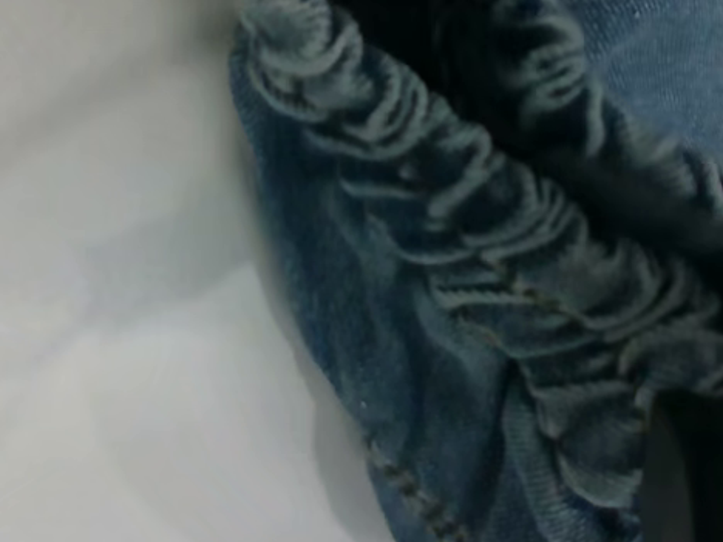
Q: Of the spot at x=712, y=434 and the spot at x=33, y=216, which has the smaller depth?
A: spot at x=712, y=434
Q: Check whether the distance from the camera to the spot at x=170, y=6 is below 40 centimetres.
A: Yes
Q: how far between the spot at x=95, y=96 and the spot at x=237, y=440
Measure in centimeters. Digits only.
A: 9.9
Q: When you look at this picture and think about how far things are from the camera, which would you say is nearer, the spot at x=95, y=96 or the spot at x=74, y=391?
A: spot at x=95, y=96
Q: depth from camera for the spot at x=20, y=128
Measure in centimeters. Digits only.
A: 16.7
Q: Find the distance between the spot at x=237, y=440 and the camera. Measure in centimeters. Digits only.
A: 23.6
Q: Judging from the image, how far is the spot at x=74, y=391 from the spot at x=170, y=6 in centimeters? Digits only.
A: 8.2
